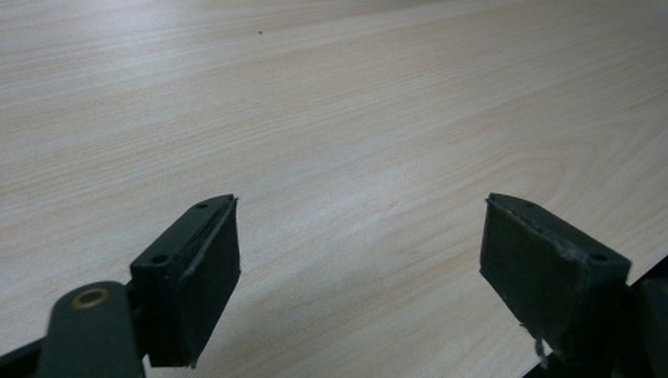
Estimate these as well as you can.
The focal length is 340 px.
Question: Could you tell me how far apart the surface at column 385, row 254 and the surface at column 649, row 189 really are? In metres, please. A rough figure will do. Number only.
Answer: 0.17

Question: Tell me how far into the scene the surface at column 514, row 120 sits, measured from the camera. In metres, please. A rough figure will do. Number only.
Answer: 0.20

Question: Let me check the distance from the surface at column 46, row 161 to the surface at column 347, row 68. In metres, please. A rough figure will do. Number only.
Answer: 0.15

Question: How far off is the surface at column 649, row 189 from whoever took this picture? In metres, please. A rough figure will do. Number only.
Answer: 0.19

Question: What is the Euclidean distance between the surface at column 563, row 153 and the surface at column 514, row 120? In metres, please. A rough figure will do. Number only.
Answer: 0.03

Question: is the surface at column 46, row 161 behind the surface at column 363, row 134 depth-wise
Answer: No.

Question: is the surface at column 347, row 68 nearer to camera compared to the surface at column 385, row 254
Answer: No.

